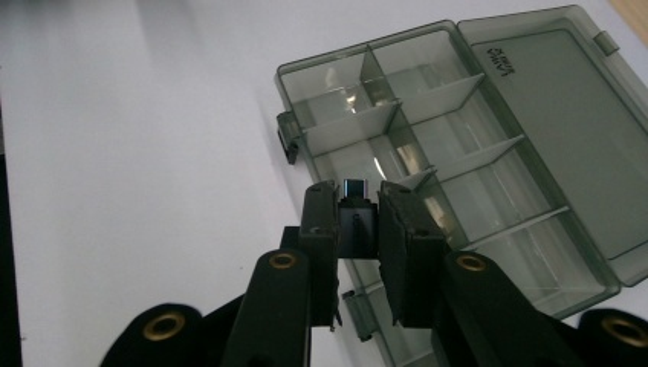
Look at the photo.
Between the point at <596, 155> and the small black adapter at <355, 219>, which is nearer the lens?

the small black adapter at <355, 219>

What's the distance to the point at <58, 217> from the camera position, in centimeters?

22 centimeters

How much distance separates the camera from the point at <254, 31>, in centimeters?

28 centimeters

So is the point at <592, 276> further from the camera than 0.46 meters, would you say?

no

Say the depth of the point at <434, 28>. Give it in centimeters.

23 centimeters

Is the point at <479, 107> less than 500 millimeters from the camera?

yes

